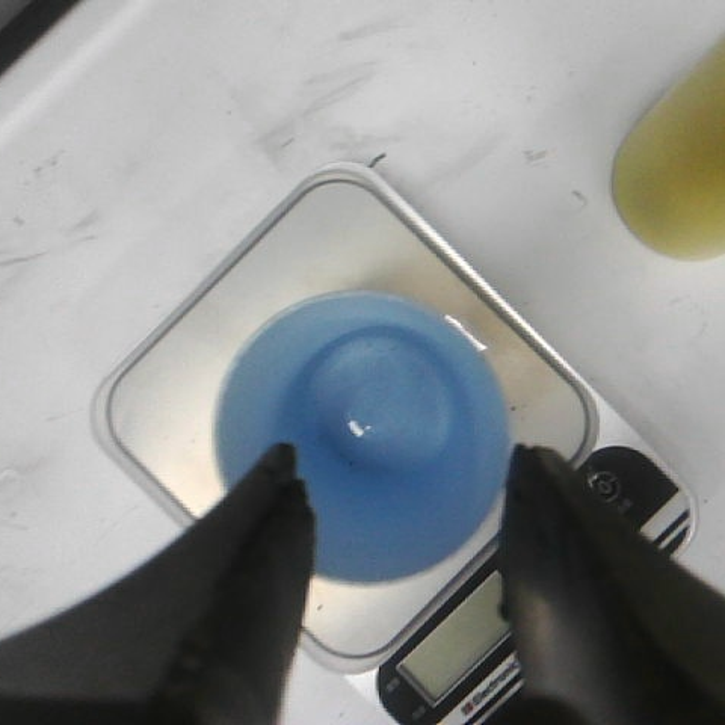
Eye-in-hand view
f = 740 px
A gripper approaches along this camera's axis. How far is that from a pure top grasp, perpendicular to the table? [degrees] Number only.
6
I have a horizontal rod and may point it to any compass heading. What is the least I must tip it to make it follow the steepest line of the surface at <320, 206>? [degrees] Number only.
3
